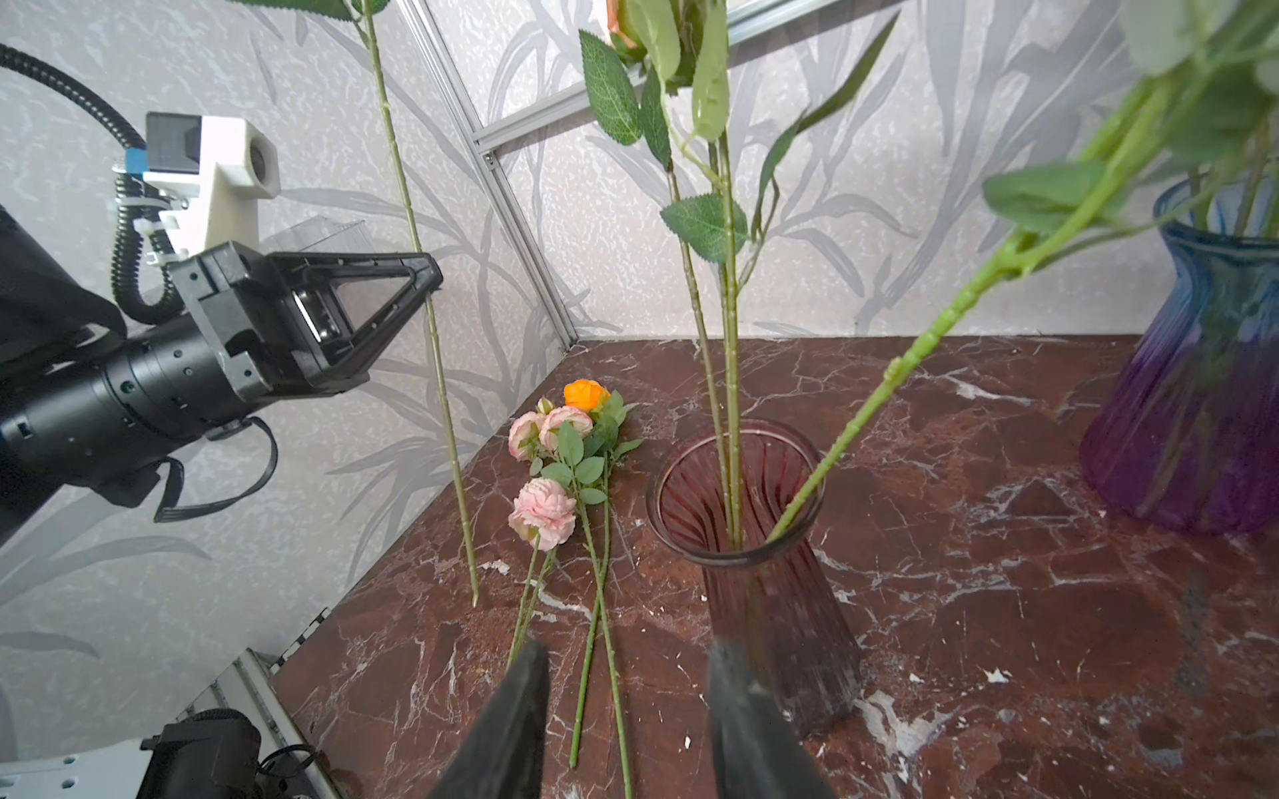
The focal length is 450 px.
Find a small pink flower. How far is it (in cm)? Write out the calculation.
Position in the image: (543, 517)
Edge pixels: (518, 496), (572, 531)
Apparent size = √((572 - 518)² + (531 - 496)²) = 64 px
True size ≈ 7.1 cm
Distance from the camera = focal length × true size / apparent size = 450 × 7.1 / 64 = 49.9 cm
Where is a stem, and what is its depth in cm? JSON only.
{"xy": [735, 467], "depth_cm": 26.4}
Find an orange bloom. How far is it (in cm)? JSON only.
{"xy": [583, 392], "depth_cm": 70.6}
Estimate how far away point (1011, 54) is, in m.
0.428
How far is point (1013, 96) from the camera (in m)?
0.443
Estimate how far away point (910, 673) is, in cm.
33.3
